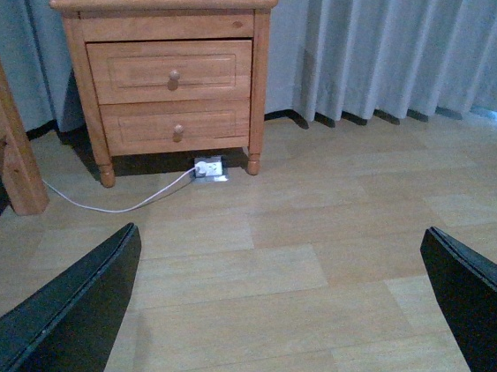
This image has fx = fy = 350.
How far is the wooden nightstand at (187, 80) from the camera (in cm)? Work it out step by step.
Real size ≈ 43.5 cm
Endpoints: (77, 86), (265, 76)
Size in pixels = √((265 − 77)² + (86 − 76)²) = 188 px
Depth = focal length × real size / size in pixels = 350 × 43.5 / 188 = 81.0 cm
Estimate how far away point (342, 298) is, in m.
0.689
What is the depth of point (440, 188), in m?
1.022
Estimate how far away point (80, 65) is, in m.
0.773
